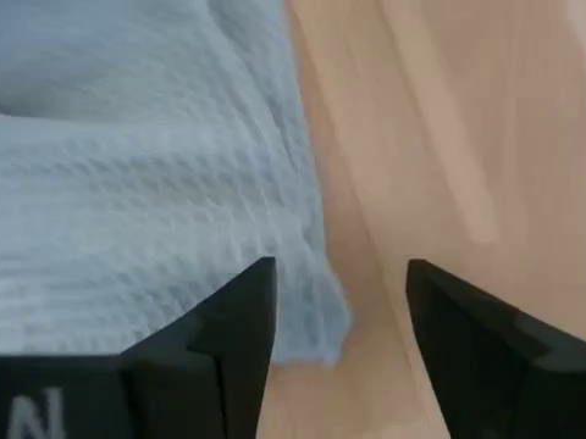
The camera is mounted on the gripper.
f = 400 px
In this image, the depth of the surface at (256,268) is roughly 99 mm.
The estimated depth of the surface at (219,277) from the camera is 139 mm.
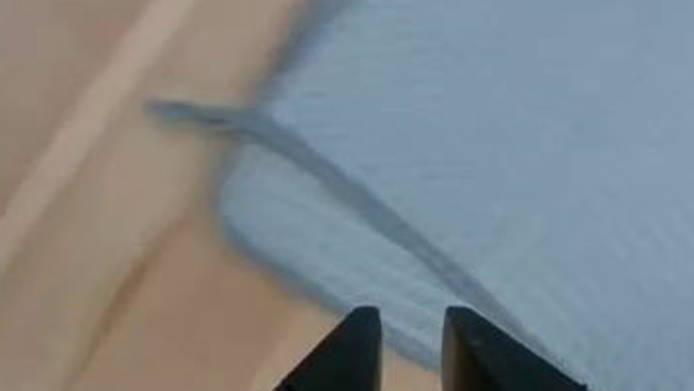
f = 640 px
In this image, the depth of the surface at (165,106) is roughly 206 mm.
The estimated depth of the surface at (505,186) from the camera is 217 mm.
